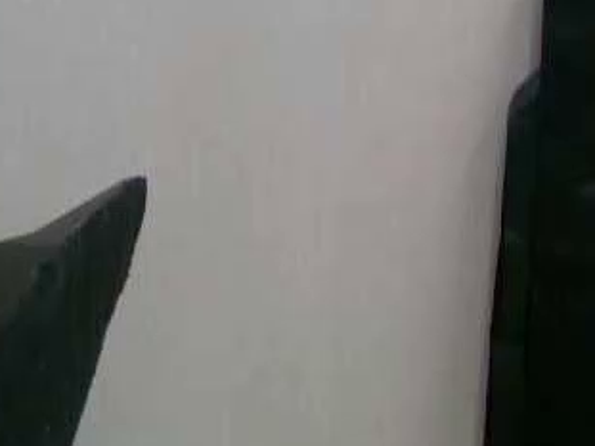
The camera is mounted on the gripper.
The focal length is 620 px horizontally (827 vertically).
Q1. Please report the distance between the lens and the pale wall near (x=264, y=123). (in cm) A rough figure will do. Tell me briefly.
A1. The pale wall near (x=264, y=123) sits 44 centimetres from the camera.

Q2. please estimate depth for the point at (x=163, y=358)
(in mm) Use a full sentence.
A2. The point at (x=163, y=358) has a depth from the camera of 501 millimetres.

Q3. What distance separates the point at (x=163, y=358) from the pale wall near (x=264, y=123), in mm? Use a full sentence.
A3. As the crow flies, the point at (x=163, y=358) to the pale wall near (x=264, y=123) is 167 millimetres.

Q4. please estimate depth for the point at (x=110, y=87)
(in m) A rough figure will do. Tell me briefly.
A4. The point at (x=110, y=87) is at a depth of 0.44 metres.

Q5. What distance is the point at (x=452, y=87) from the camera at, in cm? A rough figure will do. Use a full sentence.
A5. The point at (x=452, y=87) lies at roughly 43 centimetres from the camera.

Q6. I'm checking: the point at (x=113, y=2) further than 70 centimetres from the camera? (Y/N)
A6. N

